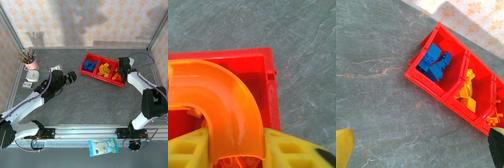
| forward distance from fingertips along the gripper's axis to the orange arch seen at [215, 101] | 7 mm. |
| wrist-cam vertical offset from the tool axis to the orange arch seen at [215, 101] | 22 mm up. |
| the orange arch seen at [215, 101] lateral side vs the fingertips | Left. |
